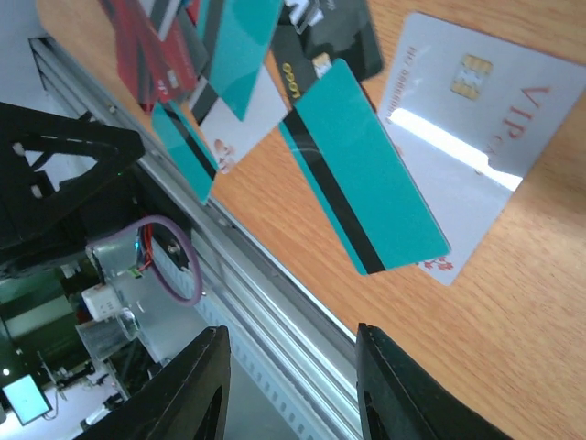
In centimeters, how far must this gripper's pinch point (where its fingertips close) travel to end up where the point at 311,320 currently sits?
14.6

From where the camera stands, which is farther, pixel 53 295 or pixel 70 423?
pixel 53 295

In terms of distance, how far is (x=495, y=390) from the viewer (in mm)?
144

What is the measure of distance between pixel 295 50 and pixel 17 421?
3667 mm

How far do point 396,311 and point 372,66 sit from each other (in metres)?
0.108

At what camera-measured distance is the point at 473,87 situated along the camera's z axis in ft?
0.350

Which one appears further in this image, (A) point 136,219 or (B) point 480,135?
(A) point 136,219

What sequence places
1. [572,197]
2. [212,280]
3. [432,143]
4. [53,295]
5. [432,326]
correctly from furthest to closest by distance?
[53,295] → [212,280] → [432,326] → [432,143] → [572,197]

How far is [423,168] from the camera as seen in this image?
0.129m

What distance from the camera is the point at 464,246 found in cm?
12.9

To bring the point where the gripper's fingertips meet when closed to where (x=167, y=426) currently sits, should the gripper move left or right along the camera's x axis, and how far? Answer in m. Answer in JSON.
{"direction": "left", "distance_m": 0.020}

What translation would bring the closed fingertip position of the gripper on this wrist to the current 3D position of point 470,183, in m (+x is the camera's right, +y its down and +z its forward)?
(0.059, -0.045, 0.024)

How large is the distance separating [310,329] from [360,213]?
0.356 ft

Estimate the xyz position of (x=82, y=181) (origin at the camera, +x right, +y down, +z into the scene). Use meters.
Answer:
(-0.110, -0.019, 0.189)

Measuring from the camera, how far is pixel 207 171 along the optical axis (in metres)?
0.256

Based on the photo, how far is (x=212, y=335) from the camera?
0.086 meters

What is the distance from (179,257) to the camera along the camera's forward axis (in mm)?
341

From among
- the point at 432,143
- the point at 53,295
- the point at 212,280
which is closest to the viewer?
the point at 432,143

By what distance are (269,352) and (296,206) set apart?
0.149m

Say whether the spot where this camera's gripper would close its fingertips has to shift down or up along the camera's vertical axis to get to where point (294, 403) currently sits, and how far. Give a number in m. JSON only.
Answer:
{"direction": "down", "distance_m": 0.116}

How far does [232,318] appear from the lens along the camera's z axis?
312 mm

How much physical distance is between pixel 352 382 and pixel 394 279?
0.095 metres

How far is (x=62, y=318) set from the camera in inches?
123.31

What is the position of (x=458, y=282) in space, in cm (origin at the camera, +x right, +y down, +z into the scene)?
(6.4, 2.5, 13.8)

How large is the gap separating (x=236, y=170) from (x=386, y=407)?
17.7cm

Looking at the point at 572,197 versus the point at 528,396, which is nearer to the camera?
the point at 572,197

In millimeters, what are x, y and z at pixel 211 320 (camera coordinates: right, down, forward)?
(-79, 103, 361)
